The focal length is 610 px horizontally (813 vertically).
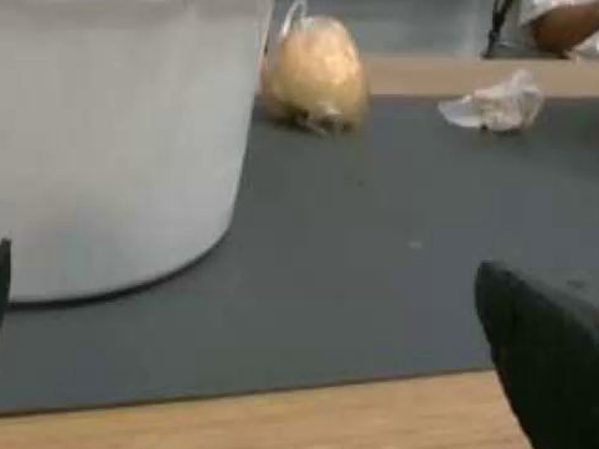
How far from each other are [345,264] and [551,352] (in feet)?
0.598

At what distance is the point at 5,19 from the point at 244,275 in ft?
0.422

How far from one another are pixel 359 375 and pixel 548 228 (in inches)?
7.22

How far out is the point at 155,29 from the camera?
8.32 inches

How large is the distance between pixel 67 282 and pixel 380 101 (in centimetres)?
42.5

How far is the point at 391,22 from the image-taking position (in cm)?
316.7

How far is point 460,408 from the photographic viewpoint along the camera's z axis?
0.700ft

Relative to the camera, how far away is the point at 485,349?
24.4cm

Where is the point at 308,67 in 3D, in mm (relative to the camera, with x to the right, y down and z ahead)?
(4, -88, 465)

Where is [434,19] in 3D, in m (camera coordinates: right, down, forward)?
(0.658, -0.773, 3.250)

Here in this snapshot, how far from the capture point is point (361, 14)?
3.095 metres

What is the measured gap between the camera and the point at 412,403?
212 millimetres

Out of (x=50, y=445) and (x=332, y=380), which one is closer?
(x=50, y=445)

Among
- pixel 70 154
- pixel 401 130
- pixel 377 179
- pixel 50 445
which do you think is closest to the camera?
pixel 50 445

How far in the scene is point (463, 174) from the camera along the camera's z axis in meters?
0.426

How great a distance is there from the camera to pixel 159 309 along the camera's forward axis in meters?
0.235

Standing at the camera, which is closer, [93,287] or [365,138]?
[93,287]
